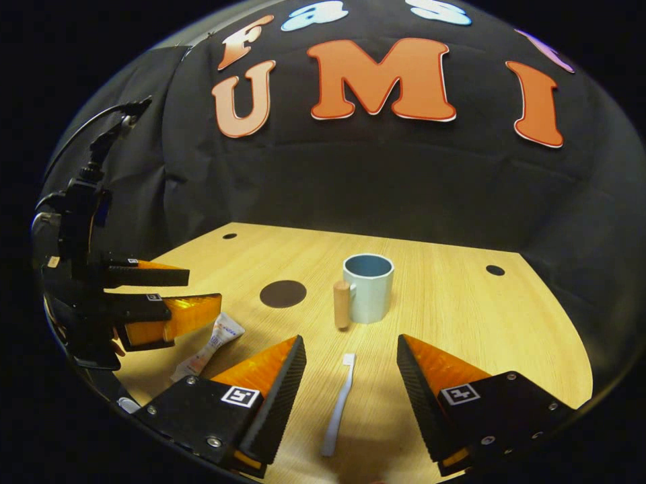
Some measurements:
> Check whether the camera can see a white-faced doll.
no
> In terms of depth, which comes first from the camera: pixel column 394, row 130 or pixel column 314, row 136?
pixel column 394, row 130
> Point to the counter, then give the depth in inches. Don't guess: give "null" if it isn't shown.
column 487, row 323, 9.7 inches
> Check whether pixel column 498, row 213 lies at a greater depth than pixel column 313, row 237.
no
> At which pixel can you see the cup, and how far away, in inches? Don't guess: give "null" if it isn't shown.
column 369, row 287, 10.4 inches
